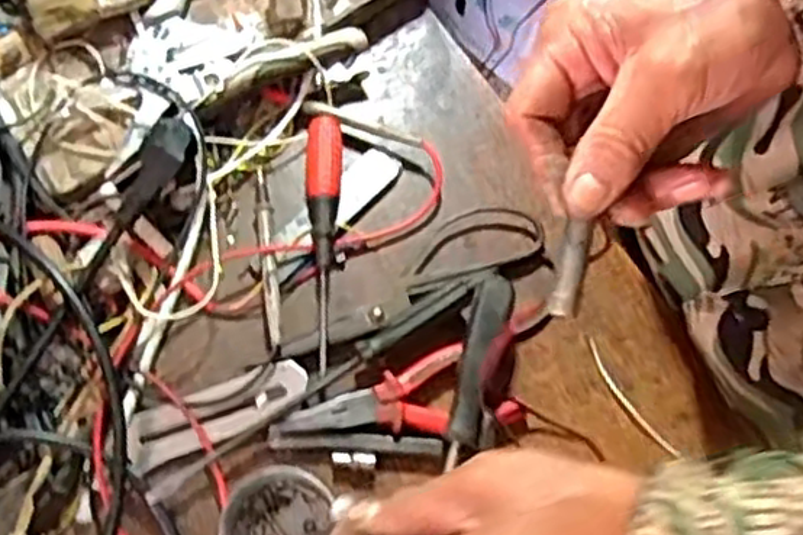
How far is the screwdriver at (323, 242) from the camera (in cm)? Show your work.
Edge pixels: (324, 113), (323, 378)
Real size across the line of sight ≈ 16.3 cm
Size in pixels = √((324 - 323)² + (378 - 113)²) = 265 px
Focal length ≈ 910 px
Depth = focal length · real size / size in pixels = 910 · 16.3 / 265 = 56.0 cm
